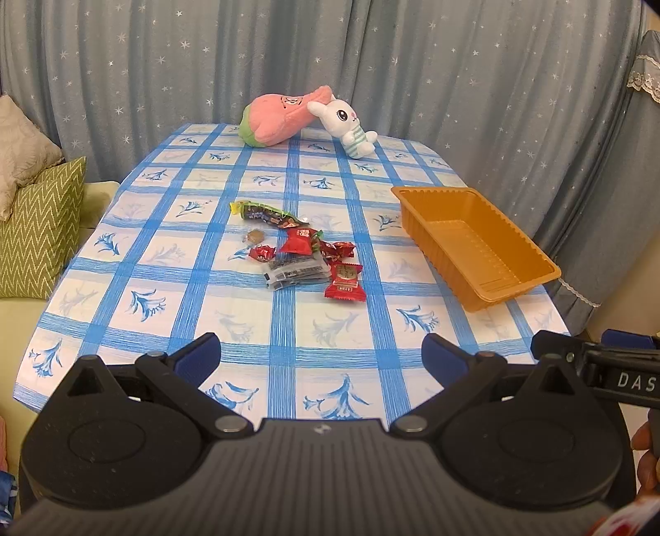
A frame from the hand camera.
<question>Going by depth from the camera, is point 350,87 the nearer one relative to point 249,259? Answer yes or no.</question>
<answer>no</answer>
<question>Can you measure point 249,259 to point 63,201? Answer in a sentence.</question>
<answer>The real-world distance between point 249,259 and point 63,201 is approximately 29.1 inches.</answer>
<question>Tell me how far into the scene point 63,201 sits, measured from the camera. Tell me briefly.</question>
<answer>The scene depth at point 63,201 is 26.6 inches.</answer>
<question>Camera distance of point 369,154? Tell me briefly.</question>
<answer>Measured from the camera, point 369,154 is 31.1 inches away.</answer>
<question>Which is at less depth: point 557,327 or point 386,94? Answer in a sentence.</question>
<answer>Comparing point 557,327 and point 386,94, the smaller distance from the camera belongs to point 557,327.</answer>
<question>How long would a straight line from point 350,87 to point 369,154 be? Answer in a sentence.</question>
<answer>Taking depth into account, point 350,87 and point 369,154 are 10.5 inches apart.</answer>
